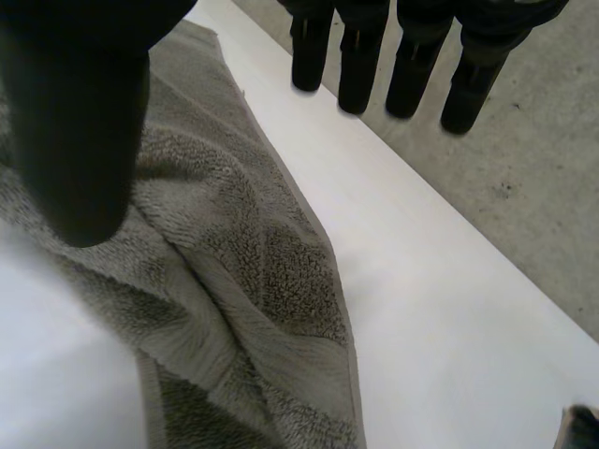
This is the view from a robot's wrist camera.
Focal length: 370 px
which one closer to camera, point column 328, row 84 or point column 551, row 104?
Between point column 328, row 84 and point column 551, row 104, the one that comes first in depth is point column 551, row 104.

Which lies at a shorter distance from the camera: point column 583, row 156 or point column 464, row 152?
Of point column 583, row 156 and point column 464, row 152, the camera is closer to point column 583, row 156.

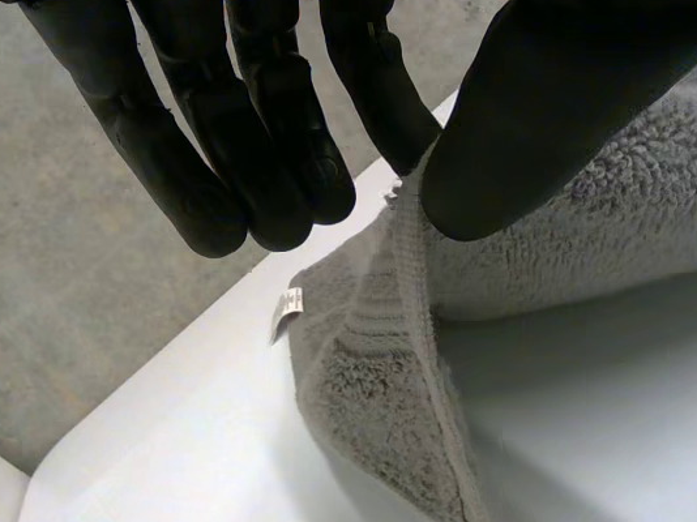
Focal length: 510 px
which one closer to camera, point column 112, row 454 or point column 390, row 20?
Between point column 112, row 454 and point column 390, row 20, the one that comes first in depth is point column 112, row 454.

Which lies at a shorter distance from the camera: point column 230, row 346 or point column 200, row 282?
Of point column 230, row 346 and point column 200, row 282, the camera is closer to point column 230, row 346.

